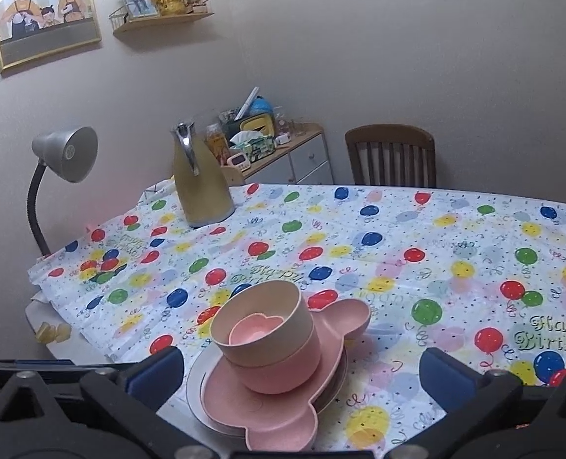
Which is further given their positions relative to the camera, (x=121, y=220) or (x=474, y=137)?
(x=474, y=137)

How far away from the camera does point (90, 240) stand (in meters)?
0.94

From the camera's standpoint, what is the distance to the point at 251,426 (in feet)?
1.10

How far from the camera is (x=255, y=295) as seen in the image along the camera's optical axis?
1.452ft

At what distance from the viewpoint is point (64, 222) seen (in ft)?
3.39

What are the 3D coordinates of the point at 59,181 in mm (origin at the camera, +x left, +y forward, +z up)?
(721, 1014, 171)

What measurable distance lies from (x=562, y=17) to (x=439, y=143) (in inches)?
30.18

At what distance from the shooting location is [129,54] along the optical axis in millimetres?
1177

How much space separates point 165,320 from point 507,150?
1.34m

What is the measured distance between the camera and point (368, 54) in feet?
4.46

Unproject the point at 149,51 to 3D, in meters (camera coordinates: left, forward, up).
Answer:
(0.526, 1.249, 0.710)

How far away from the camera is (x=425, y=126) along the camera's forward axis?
138.5 centimetres

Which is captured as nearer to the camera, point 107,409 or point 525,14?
point 107,409

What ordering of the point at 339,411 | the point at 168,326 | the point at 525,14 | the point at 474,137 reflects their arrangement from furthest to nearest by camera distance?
1. the point at 474,137
2. the point at 525,14
3. the point at 168,326
4. the point at 339,411

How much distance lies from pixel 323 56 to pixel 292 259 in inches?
44.48

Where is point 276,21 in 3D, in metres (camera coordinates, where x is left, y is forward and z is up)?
(0.041, 1.484, 0.961)

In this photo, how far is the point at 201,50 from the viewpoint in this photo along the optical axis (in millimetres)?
1456

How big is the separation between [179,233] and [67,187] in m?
0.46

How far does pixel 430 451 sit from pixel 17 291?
1.20 m

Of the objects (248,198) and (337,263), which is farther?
(248,198)

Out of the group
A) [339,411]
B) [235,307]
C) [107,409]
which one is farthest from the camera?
[235,307]

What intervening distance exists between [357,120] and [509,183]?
0.70 meters

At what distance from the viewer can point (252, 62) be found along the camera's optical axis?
165.9 cm
